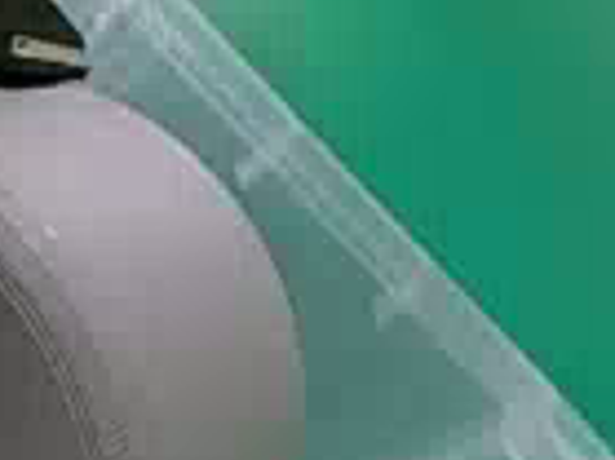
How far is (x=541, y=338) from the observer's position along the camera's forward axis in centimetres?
48.1

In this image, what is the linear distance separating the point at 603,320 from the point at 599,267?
0.035 metres

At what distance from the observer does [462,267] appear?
1.566 feet

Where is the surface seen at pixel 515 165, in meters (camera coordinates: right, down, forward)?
(0.120, -0.037, 0.537)

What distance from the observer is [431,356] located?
9.61 inches

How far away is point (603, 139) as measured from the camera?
59.6 centimetres

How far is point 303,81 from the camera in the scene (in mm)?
483

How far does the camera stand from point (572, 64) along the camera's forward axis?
0.617m

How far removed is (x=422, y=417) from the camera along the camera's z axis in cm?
25.9

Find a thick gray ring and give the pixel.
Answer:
(165, 285)

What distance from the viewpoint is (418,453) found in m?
0.269

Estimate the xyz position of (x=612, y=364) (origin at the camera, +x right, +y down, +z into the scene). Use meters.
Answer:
(0.164, 0.073, 0.500)
